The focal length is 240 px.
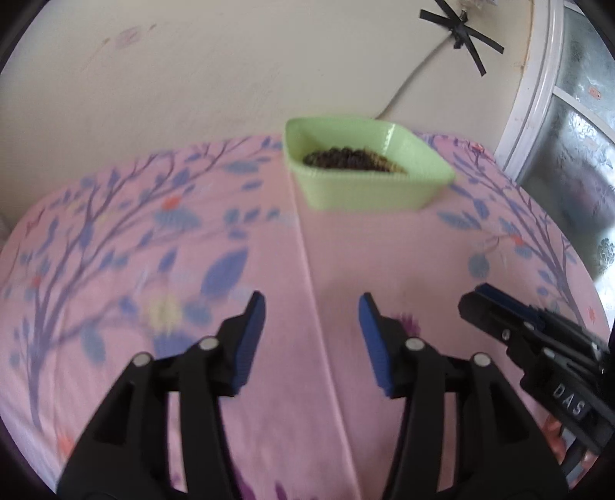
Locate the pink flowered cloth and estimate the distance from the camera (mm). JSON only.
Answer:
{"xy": [191, 269], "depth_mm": 177}

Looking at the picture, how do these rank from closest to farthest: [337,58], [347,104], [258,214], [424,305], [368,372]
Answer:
[368,372] → [424,305] → [258,214] → [337,58] → [347,104]

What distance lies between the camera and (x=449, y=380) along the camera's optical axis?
6.2cm

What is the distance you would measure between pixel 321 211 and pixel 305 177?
0.162 ft

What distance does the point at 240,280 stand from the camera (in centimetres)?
17.4

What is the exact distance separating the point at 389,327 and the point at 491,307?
0.238ft

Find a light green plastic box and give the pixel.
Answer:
(369, 169)

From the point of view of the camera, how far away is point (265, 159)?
30.3 cm

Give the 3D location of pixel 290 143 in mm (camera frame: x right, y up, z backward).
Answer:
(-22, 110, -243)

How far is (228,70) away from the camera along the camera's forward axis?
24.3 centimetres

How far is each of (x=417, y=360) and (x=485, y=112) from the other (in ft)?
1.829

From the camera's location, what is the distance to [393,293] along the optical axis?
0.567 ft

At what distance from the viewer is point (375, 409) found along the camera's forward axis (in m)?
0.116

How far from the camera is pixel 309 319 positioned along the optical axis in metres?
0.156

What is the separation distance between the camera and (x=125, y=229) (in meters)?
0.203

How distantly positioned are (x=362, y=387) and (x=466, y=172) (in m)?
0.385

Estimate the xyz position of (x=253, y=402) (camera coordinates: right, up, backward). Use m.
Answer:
(-0.034, -0.095, -0.116)

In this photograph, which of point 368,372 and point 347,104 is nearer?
point 368,372

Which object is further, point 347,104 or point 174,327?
point 347,104
